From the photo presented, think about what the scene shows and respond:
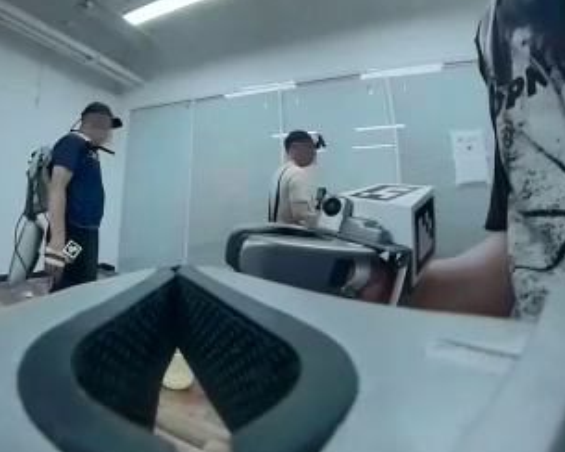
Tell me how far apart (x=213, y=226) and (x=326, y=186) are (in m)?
1.330

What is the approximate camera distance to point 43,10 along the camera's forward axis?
1714 millimetres

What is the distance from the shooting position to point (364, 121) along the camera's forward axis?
2.861 meters

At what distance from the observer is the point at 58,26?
6.512ft

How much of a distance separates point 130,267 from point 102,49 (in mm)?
3183

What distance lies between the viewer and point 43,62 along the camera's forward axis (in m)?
2.083

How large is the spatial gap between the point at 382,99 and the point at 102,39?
11.957 ft

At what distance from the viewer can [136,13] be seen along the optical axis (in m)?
1.897

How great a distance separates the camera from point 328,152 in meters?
2.954

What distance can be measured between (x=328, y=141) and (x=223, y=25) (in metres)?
2.091

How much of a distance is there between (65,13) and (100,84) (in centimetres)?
120.6

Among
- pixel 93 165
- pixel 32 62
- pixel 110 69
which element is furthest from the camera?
pixel 110 69

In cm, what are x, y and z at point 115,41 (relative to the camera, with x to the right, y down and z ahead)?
(-224.3, -259.6, 287.6)

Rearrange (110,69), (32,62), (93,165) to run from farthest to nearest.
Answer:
(110,69) > (32,62) > (93,165)

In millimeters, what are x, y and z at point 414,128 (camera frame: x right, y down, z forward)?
(1341, -862, 2767)

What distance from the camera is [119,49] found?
2.978 m

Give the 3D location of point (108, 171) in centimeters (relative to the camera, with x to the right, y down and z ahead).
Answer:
(-232.7, -65.0, 326.5)

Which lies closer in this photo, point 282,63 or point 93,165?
point 93,165

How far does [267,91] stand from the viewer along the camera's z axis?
3.029 meters

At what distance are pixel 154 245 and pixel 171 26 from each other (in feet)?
10.360

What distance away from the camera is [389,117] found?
280.6 centimetres

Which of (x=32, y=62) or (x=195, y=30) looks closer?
(x=32, y=62)

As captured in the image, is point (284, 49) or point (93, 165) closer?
point (93, 165)
